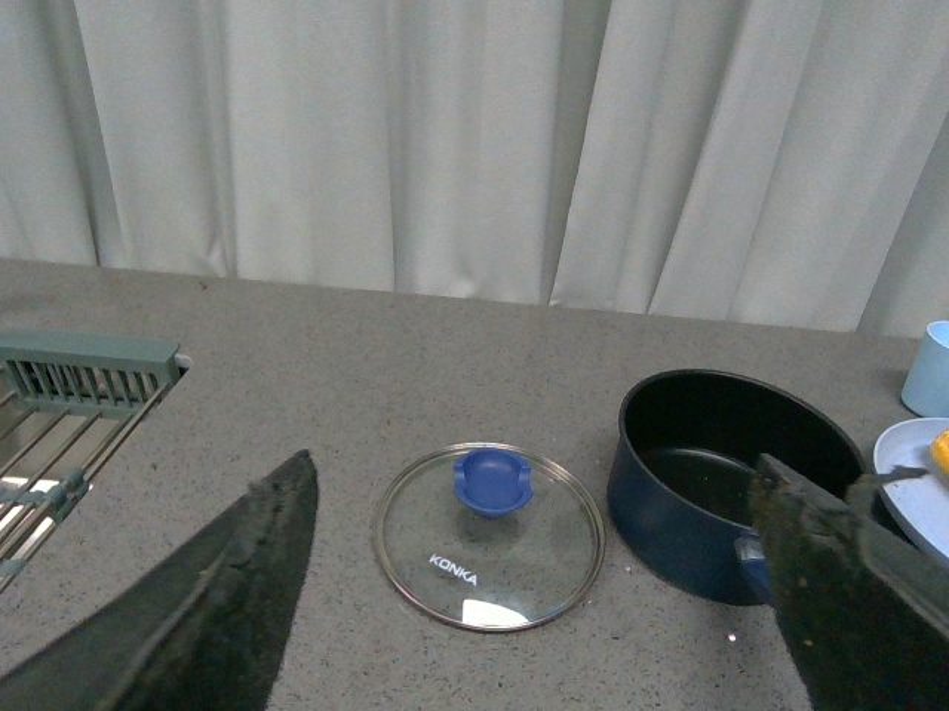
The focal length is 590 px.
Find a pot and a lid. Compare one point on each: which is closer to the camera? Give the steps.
Pot: pixel (697, 428), depth: about 50.9 cm
Lid: pixel (490, 536), depth: about 43.7 cm
Comparison: 43.7 < 50.9
Closer to the camera: lid
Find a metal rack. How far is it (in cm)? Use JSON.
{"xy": [77, 391], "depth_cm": 63.9}
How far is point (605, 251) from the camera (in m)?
0.696
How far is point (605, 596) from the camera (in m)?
0.403
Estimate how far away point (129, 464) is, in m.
0.480
